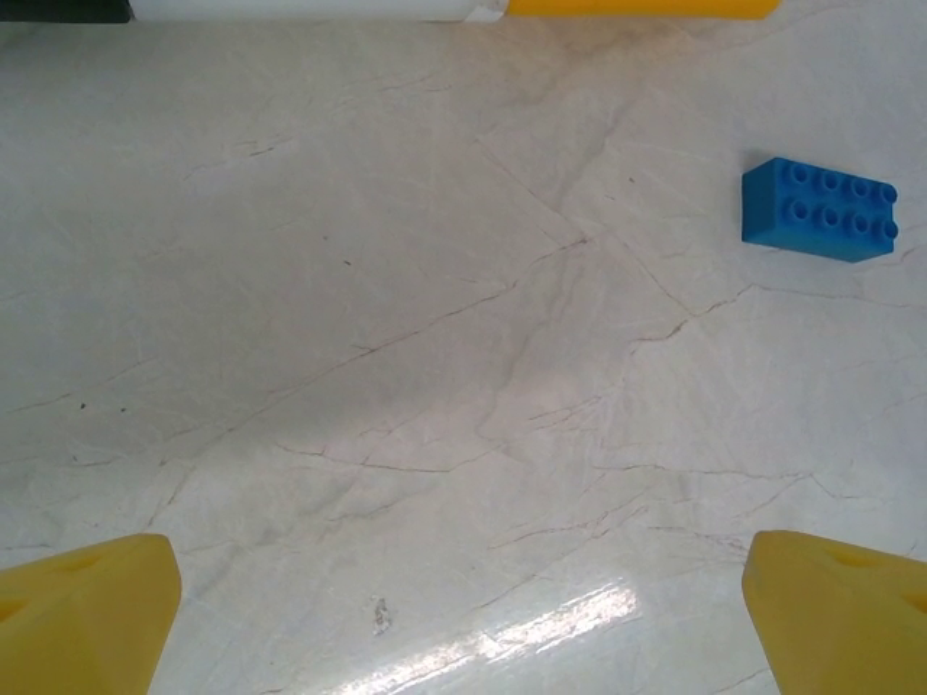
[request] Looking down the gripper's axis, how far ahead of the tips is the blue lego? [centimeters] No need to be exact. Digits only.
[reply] 17
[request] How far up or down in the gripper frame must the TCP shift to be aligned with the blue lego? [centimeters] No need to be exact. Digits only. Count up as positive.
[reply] 2
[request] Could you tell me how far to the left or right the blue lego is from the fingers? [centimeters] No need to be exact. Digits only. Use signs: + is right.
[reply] 14
